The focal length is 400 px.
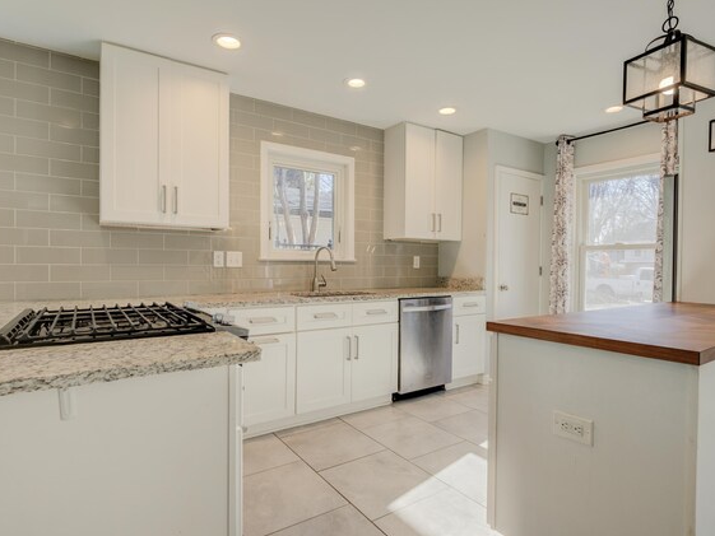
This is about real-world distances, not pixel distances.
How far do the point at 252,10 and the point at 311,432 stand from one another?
2.61m

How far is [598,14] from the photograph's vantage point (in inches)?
84.8

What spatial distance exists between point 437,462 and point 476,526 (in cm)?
58

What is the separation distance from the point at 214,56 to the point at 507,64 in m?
1.92

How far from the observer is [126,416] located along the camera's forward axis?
0.98 meters

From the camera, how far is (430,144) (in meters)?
3.96

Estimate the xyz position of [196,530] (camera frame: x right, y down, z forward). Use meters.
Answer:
(-0.42, 0.68, 1.05)

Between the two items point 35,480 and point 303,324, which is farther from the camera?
point 303,324

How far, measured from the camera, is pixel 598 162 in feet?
13.3

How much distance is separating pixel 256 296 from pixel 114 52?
176 cm

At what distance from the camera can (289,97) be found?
127 inches

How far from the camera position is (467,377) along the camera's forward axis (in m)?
3.91

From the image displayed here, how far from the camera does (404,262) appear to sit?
4231 mm

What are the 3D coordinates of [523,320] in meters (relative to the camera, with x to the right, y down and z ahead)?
(0.70, 0.22, 1.72)

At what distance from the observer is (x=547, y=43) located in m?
2.44

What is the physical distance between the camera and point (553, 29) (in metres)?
2.30

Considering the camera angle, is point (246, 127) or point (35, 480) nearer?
point (35, 480)

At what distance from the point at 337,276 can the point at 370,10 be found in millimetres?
2161

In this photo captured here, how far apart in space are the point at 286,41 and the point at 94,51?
47.5 inches

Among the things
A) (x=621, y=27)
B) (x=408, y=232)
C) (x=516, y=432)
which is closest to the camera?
(x=516, y=432)

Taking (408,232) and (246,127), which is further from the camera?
(408,232)

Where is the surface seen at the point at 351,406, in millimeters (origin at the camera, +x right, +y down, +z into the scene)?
(-50, 1088, 3166)

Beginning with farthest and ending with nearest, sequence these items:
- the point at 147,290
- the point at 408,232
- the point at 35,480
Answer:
the point at 408,232 → the point at 147,290 → the point at 35,480
